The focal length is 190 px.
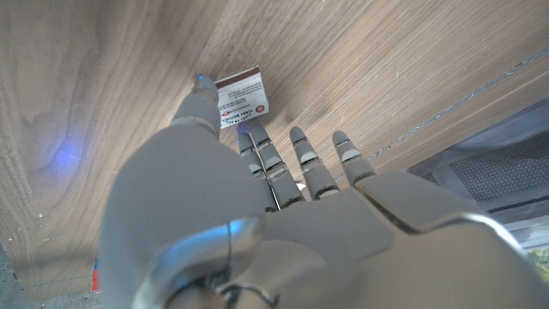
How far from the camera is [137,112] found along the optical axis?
0.467 ft

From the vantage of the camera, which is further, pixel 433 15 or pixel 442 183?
pixel 442 183

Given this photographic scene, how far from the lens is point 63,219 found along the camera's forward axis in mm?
231

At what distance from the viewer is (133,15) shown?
0.097 metres

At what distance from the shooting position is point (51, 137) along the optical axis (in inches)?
5.46

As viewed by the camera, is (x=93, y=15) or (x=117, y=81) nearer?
(x=93, y=15)

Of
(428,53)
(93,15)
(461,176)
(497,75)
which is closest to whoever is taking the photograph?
(93,15)

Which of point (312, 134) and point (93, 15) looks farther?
point (312, 134)

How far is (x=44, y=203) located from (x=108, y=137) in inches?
4.96

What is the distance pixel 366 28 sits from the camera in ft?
0.469

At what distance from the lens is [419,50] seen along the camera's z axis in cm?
17.7

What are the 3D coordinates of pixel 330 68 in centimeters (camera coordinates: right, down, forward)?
(5.2, -7.2, 16.3)

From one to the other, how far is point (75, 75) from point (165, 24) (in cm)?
6.1

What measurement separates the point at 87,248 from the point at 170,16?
403 millimetres

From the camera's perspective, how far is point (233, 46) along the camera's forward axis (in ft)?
0.409

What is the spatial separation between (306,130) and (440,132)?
333 mm

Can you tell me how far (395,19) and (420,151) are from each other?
406 mm

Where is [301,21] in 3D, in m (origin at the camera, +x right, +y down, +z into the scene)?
(0.020, -0.083, 0.125)

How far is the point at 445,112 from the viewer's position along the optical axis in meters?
0.311

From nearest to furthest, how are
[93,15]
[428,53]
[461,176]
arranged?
[93,15] < [428,53] < [461,176]

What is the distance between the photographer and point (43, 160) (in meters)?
0.153

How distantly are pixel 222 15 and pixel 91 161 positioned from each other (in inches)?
6.43

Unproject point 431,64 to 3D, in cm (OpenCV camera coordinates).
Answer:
(16.9, -9.1, 19.9)
